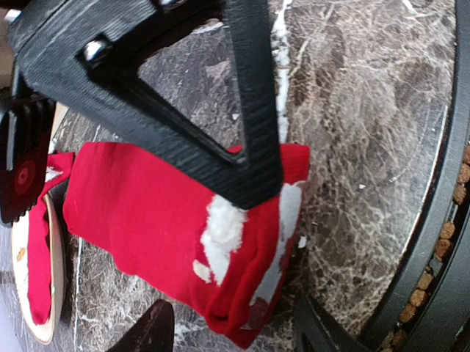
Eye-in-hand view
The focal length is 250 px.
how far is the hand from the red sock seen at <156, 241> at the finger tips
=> The fingertips are 0.063 meters from the red sock seen at <156, 241>.
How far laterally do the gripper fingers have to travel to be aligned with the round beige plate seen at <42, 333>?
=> Maybe 0.203 meters to the left.
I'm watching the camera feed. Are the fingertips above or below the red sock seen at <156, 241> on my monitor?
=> The fingertips appear below the red sock seen at <156, 241> in the 2D image.
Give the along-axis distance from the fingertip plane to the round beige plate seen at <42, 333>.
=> Something like 0.038 meters.
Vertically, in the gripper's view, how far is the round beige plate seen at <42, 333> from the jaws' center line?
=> I'd say 0.145 meters down.
